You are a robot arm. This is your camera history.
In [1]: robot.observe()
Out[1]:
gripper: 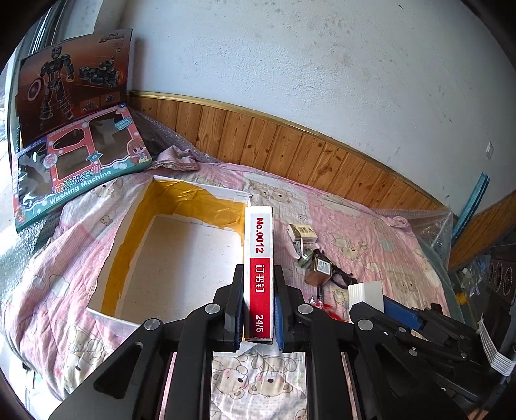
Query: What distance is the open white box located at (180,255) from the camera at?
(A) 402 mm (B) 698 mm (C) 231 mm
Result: A
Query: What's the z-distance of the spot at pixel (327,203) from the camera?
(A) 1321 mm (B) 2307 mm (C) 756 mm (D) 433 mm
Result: C
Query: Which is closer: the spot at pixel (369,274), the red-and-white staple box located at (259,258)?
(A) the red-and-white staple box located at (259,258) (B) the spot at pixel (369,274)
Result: A
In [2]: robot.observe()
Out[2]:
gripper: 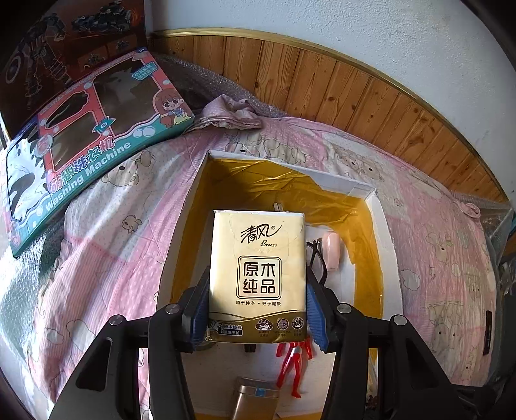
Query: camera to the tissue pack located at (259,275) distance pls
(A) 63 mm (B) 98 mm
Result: B
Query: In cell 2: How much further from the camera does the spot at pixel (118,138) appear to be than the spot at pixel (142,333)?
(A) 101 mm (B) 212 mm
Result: B
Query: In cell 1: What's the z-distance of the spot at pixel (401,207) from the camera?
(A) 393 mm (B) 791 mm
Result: B
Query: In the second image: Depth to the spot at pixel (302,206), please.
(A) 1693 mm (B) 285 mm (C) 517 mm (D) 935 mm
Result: B
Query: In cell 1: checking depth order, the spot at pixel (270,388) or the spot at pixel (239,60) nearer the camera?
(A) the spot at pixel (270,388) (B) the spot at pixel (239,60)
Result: A
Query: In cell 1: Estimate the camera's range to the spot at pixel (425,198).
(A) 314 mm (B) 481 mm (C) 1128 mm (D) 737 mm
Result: D
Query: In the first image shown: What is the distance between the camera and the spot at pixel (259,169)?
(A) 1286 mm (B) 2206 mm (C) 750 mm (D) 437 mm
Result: C
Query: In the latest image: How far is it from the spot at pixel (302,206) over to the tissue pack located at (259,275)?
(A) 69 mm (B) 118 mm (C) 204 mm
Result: C
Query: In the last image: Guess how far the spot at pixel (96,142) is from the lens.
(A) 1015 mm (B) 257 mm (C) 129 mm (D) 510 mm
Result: B
